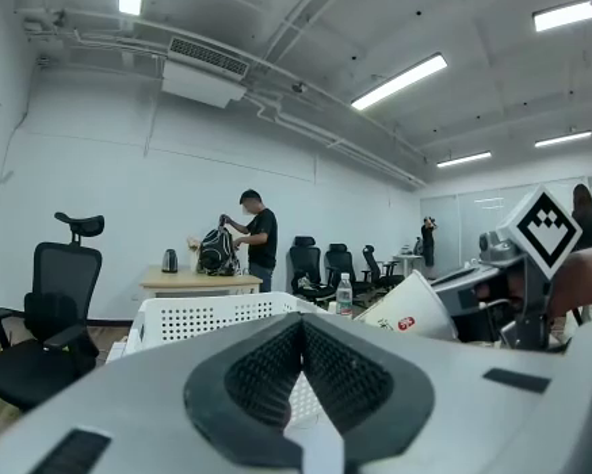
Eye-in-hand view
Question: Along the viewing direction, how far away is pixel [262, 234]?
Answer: The depth is 2.078 m.

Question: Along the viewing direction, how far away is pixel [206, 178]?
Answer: The depth is 2.460 m.

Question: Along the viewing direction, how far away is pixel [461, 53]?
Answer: The depth is 1.652 m.

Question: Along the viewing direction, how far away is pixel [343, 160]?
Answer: The depth is 3.841 m.

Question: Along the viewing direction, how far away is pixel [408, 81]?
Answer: The depth is 1.678 m.

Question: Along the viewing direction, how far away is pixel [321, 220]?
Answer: The depth is 3.510 m.

